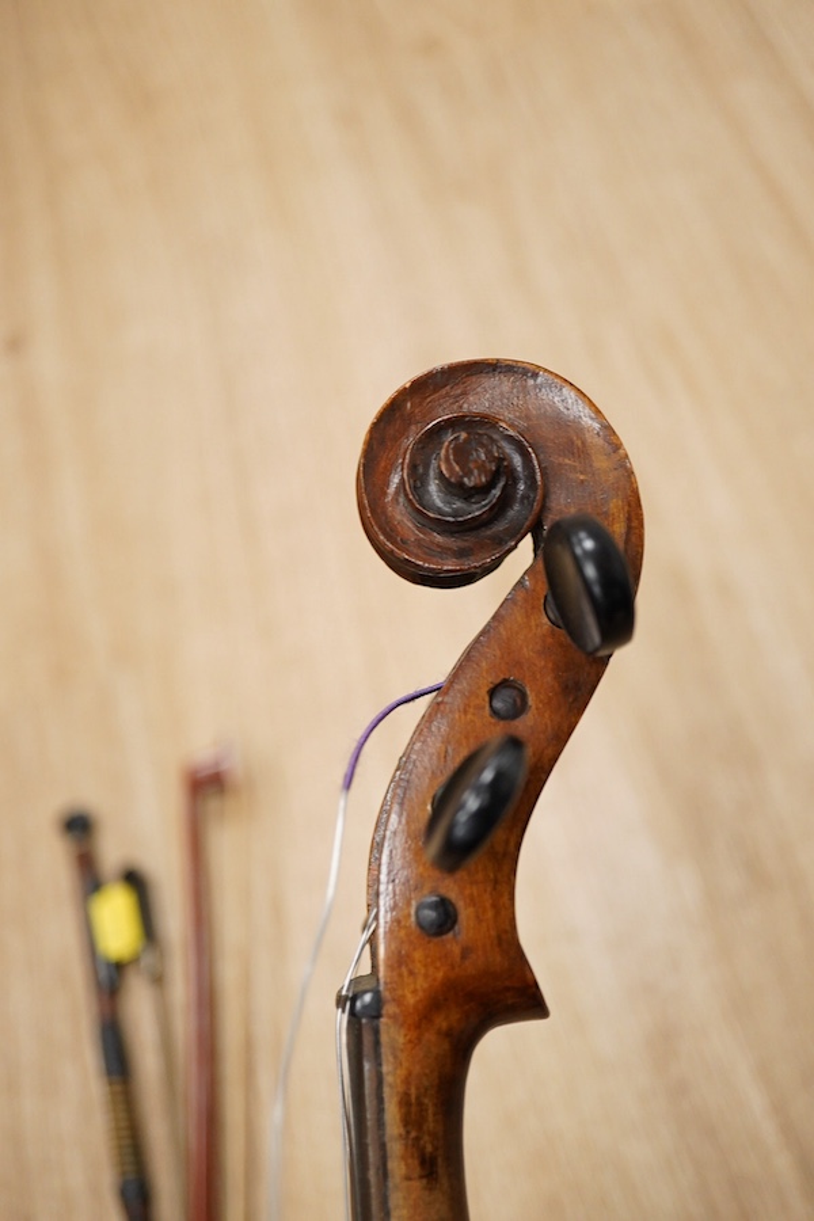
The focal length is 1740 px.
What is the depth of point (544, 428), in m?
0.301
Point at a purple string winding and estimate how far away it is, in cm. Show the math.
Location: (377, 723)
Endpoints: (342, 791), (433, 683)
Apparent size = sqrt((433 - 342)^2 + (791 - 683)^2) = 141 px
True size ≈ 2.6 cm
Depth = focal length * true size / apparent size = 1740 * 2.6 / 141 = 32.1 cm
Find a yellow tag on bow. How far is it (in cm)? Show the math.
Location: (115, 921)
Endpoints: (110, 882), (122, 961)
Apparent size = sqrt((122 - 110)^2 + (961 - 882)^2) = 80 px
True size ≈ 2.3 cm
Depth = focal length * true size / apparent size = 1740 * 2.3 / 80 = 50.0 cm
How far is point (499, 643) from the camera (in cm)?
30.8
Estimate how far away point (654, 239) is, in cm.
54.6
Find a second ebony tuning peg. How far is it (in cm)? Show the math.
Location: (588, 585)
Endpoints: (569, 517), (607, 655)
Apparent size = sqrt((607 - 569)^2 + (655 - 517)^2) = 143 px
True size ≈ 2.1 cm
Depth = focal length * true size / apparent size = 1740 * 2.1 / 143 = 25.6 cm
